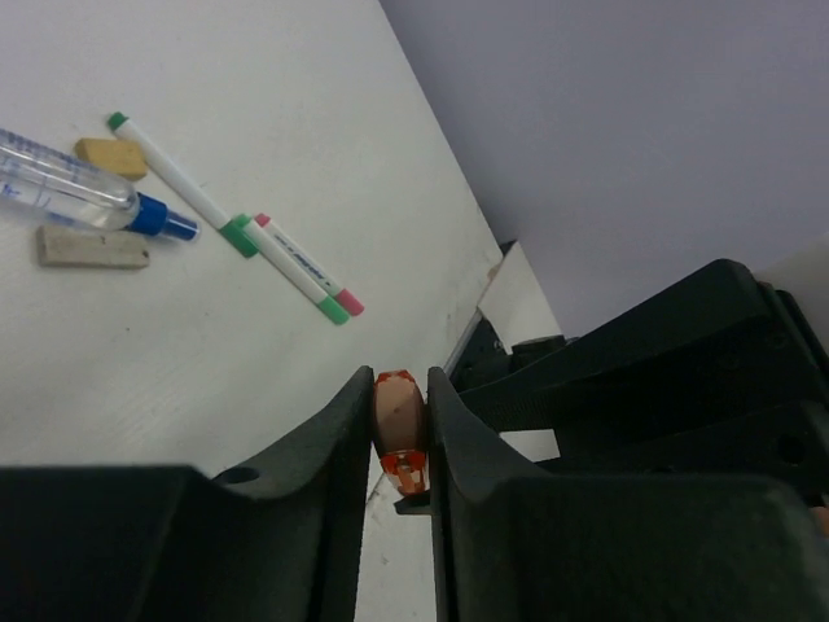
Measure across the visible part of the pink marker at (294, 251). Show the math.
Physical size ≈ 12.3 cm
Opposite edges: (256, 216), (360, 313)
Apparent size = sqrt((360 - 256)^2 + (313 - 216)^2) = 142 px
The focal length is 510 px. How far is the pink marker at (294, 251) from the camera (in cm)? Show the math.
Distance from the camera = focal length * physical size / apparent size = 510 * 12.3 / 142 = 44.2 cm
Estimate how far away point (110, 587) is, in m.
0.036
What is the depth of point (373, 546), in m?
0.403
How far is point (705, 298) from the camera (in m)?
0.153
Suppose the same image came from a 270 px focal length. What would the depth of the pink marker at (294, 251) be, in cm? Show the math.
Distance from the camera = focal length * physical size / apparent size = 270 * 12.3 / 142 = 23.4 cm
